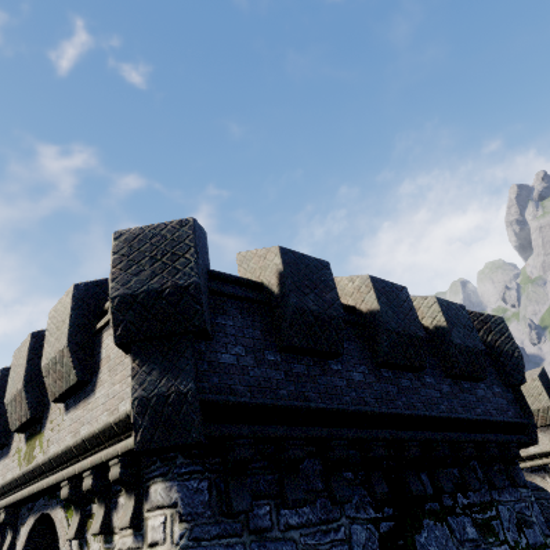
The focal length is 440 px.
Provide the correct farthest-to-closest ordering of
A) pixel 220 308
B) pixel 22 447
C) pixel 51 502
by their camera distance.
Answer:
1. pixel 22 447
2. pixel 51 502
3. pixel 220 308

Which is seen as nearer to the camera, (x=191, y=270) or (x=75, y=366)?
(x=191, y=270)

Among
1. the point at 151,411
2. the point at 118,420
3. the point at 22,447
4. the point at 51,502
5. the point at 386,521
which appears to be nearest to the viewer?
the point at 151,411

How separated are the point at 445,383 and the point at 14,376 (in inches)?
378

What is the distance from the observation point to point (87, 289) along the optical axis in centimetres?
818

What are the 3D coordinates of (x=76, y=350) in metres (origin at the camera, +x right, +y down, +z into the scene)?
(-3.47, 1.34, 7.56)

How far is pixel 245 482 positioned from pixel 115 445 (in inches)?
76.0

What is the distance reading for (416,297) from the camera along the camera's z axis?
1168cm

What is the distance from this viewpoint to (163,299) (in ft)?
20.7

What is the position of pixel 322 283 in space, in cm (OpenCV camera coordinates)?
(83, 17, 840)

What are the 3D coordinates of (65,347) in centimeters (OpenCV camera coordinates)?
(-366, 129, 753)

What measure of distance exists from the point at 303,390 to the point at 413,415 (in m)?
2.81

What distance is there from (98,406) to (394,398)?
5.44 meters

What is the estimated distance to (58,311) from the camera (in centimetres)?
828

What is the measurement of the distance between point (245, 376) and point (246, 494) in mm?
1501

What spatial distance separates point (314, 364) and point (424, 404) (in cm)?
305

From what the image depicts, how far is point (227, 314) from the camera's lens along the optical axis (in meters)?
7.17

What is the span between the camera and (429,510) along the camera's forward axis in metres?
9.07

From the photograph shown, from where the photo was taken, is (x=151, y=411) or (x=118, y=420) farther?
(x=118, y=420)

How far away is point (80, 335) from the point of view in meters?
7.72

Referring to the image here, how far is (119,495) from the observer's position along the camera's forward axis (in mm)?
6923

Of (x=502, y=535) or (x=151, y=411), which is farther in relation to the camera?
(x=502, y=535)

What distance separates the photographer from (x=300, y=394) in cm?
747
